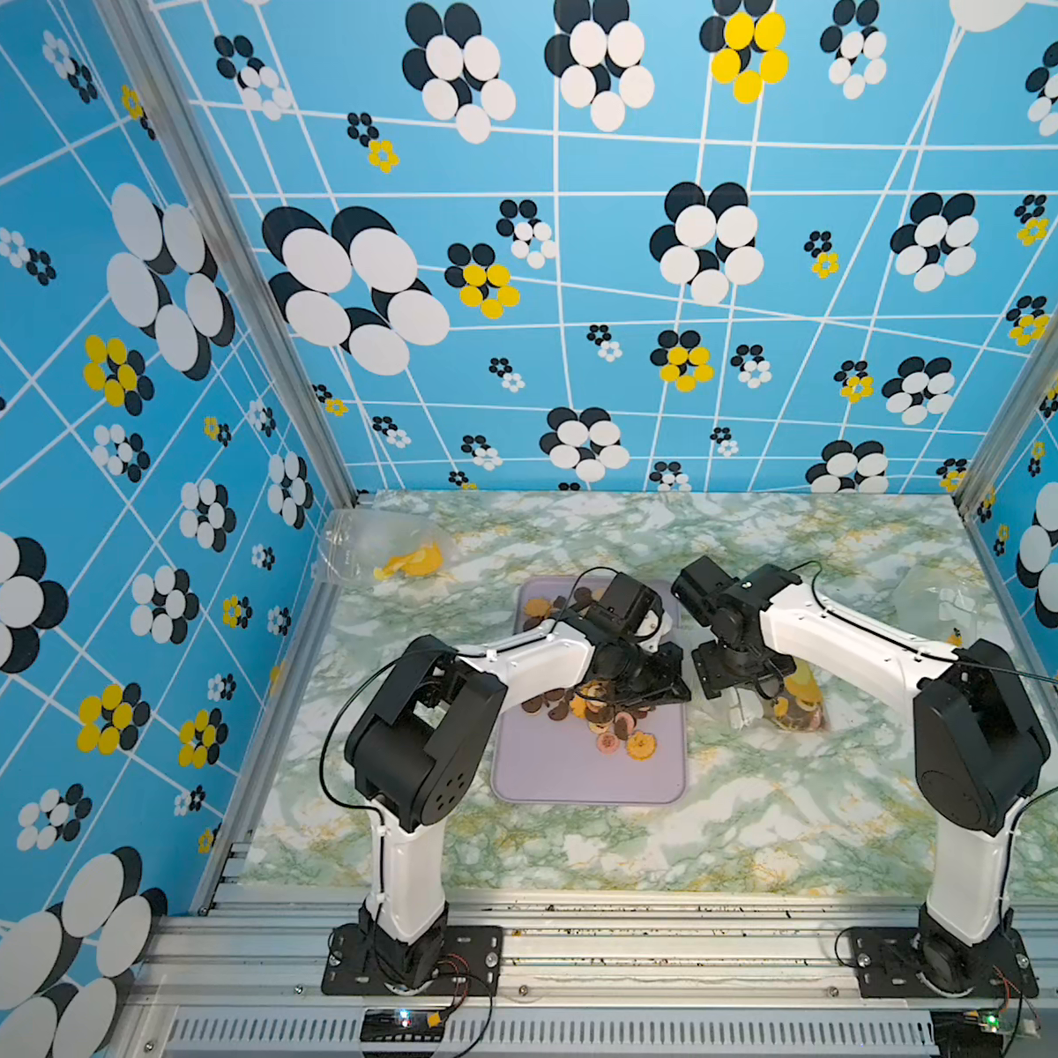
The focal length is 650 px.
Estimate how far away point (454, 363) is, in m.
1.050
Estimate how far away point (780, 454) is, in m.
1.194
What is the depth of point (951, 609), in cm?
97.7
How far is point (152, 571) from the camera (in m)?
0.764
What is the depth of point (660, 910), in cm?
81.8
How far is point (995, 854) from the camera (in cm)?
56.0
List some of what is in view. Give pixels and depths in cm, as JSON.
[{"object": "aluminium front rail frame", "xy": [605, 974], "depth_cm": 74.9}]
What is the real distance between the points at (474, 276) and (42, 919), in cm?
89.2
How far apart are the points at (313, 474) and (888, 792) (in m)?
1.067
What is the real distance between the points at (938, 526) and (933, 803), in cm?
77.4
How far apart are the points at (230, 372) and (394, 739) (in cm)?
67.1
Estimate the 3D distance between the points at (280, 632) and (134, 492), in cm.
37.4
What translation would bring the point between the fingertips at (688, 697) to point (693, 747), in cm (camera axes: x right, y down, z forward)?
0.8, 7.1, 0.3
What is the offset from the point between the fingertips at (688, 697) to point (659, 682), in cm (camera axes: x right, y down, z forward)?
-4.6, -3.8, -8.6
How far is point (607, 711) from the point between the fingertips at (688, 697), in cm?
11.9
